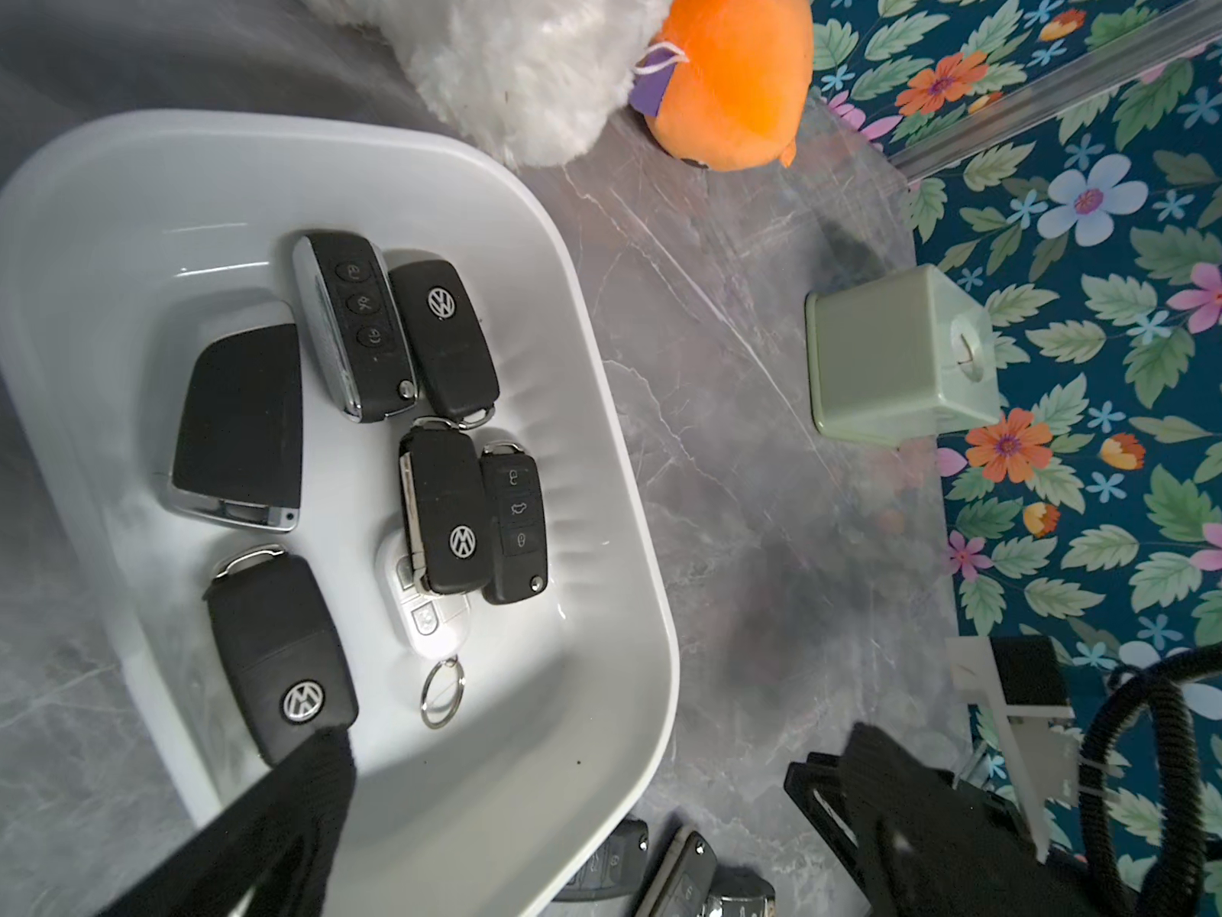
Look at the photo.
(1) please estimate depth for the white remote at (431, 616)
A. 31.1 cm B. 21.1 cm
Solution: B
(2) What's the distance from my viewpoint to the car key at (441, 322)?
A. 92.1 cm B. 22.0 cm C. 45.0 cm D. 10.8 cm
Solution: B
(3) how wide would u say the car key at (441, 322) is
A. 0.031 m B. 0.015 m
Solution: A
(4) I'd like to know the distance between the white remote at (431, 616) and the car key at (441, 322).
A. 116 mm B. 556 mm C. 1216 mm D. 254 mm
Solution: A
